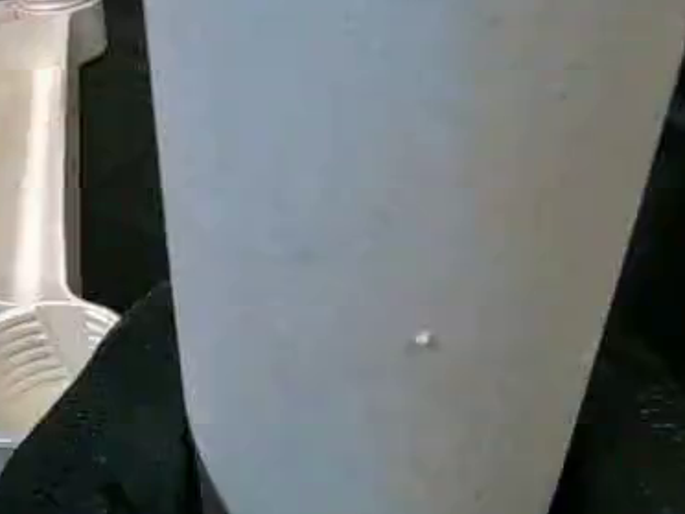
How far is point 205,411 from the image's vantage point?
0.067m

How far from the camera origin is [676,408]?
0.239 feet

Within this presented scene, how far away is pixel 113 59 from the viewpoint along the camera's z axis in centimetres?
46.4

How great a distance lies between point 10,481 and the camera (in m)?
0.061

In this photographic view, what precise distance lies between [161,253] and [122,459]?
9.74 inches

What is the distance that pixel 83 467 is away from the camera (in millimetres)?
62

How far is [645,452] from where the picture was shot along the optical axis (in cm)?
6.8

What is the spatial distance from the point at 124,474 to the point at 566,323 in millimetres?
39

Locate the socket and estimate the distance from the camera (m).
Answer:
[409,174], 0.050 m

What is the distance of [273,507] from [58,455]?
20 mm

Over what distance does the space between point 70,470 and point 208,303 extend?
0.062ft

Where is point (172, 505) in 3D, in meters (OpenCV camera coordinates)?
(-0.016, 0.023, 0.067)

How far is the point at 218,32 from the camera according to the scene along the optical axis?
0.050m

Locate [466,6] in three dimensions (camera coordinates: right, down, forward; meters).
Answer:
(0.007, -0.015, 0.045)

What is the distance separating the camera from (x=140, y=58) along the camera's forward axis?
46.6 cm

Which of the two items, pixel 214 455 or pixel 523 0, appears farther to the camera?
pixel 214 455
